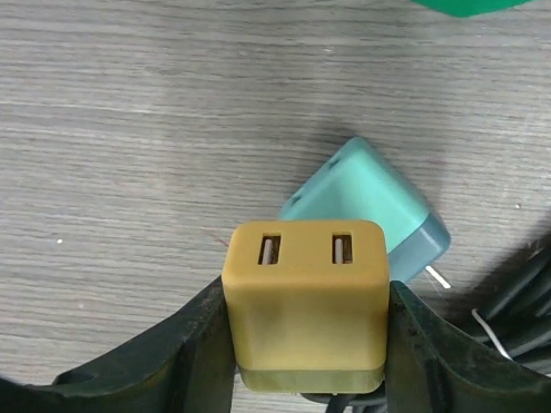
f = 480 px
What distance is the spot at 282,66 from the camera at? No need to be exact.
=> 0.16 m
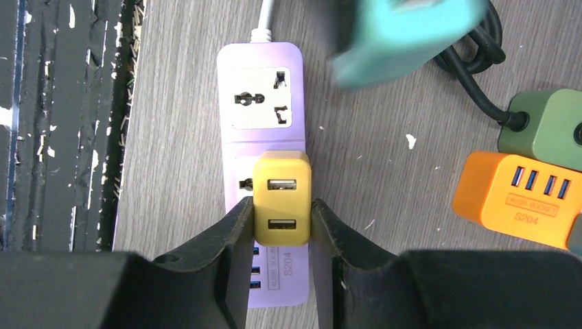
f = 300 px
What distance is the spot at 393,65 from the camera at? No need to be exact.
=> 0.08 m
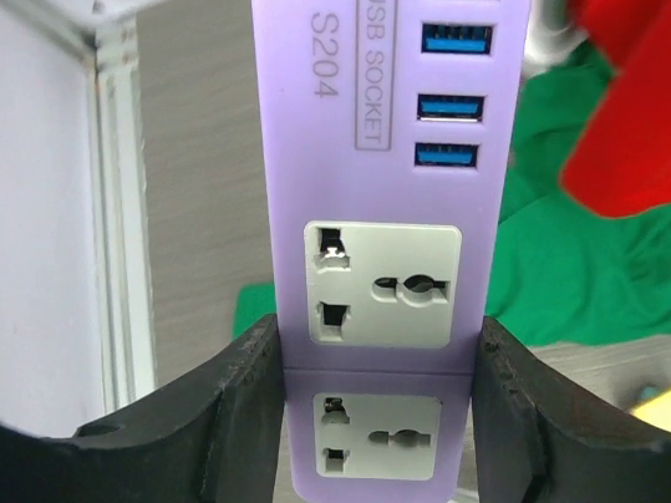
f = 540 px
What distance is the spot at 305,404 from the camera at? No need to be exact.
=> 0.14 m
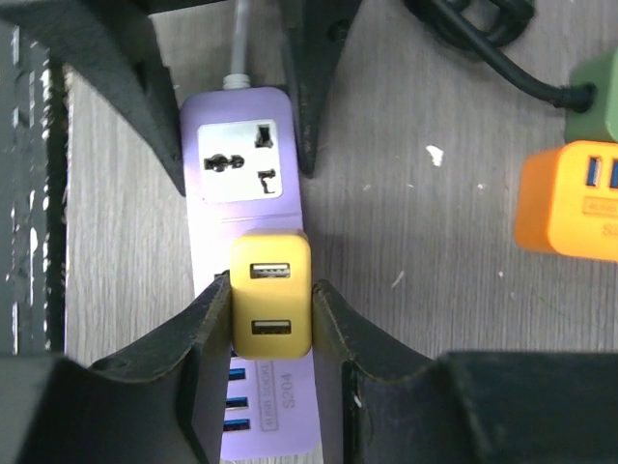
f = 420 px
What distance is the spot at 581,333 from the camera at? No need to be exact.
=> 0.21 m
